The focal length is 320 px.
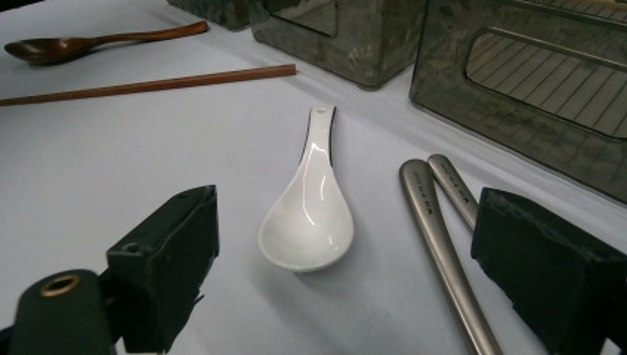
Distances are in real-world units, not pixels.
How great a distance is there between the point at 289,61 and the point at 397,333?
226mm

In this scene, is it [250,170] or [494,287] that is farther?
[250,170]

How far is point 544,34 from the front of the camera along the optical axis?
0.14 meters

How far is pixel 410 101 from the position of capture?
0.735ft

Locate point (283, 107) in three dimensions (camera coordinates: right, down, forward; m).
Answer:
(-0.022, -0.051, 0.233)

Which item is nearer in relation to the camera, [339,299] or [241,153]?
[339,299]

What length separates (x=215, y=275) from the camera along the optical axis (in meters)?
0.15

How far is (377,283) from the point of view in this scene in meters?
0.14

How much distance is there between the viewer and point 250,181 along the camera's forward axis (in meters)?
0.19

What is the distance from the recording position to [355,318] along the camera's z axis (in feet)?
0.43

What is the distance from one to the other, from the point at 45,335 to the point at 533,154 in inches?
8.28

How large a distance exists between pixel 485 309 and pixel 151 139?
218 millimetres

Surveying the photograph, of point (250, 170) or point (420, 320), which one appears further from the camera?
point (250, 170)

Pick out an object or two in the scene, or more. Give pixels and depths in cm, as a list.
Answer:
- white ceramic spoon [309, 215]: 15.8 cm
- dark wooden spoon [82, 43]: 31.0 cm

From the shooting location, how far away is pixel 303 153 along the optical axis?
0.18 metres

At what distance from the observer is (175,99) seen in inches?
9.93

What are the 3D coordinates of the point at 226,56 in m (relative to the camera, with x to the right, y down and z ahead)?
(-0.079, -0.110, 0.292)
